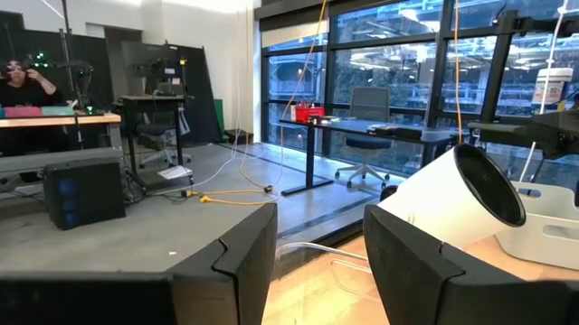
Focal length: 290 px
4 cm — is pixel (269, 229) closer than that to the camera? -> No
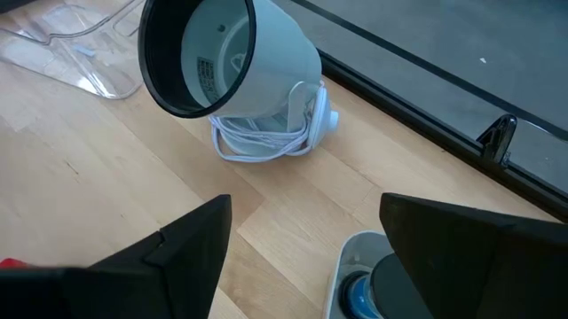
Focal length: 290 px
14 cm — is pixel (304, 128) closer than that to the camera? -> No
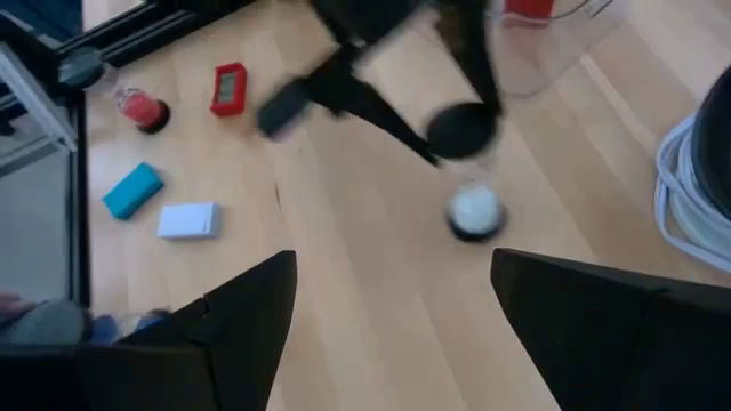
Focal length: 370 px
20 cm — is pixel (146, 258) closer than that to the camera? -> No
